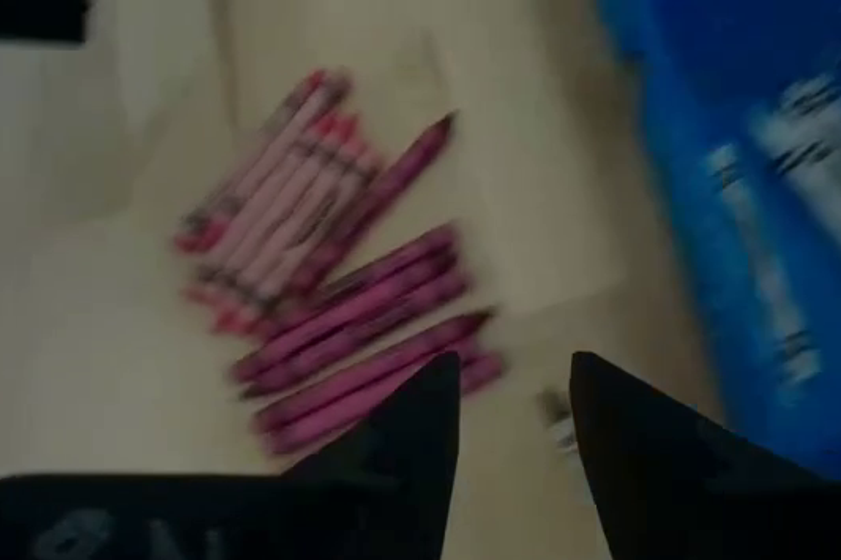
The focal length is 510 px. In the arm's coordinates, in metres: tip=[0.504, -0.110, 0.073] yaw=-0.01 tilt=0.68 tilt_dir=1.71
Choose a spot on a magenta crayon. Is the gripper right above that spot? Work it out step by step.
Magenta crayon: at (436, 292)
Where the gripper would land: (527, 408)
Gap right in the image ≈ -0.031 m
Gap up in the image ≈ 0.040 m
Image right, in the arm's axes = (cos(yaw), sin(yaw)) = (cos(-0.01), sin(-0.01)) = (1.000, -0.010)
Image up, in the arm's axes = (-sin(yaw), cos(yaw)) = (0.010, 1.000)
Move = gap right · image right + gap up · image up = -0.031 · (1.000, -0.010) + 0.040 · (0.010, 1.000) = (-0.031, 0.040) m
Goal = tip + move = (0.504, -0.110) + (-0.031, 0.040) = (0.473, -0.070) m
Distance to move = √((-0.031)² + 0.040²) = 0.051 m
Lined up (within 0.02 m)? 0.051 ≥ 0.02, so no
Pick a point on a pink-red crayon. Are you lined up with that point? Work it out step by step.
Pink-red crayon: at (415, 349)
Where the gripper would land: (527, 408)
Gap right in the image ≈ -0.037 m
Gap up in the image ≈ 0.020 m
Image right, in the arm's axes = (cos(yaw), sin(yaw)) = (cos(-0.01), sin(-0.01)) = (1.000, -0.010)
Image up, in the arm's axes = (-sin(yaw), cos(yaw)) = (0.010, 1.000)
Move = gap right · image right + gap up · image up = -0.037 · (1.000, -0.010) + 0.020 · (0.010, 1.000) = (-0.037, 0.020) m
Goal = tip + move = (0.504, -0.110) + (-0.037, 0.020) = (0.467, -0.090) m
Distance to move = √((-0.037)² + 0.020²) = 0.042 m
Lined up (within 0.02 m)? 0.042 ≥ 0.02, so no
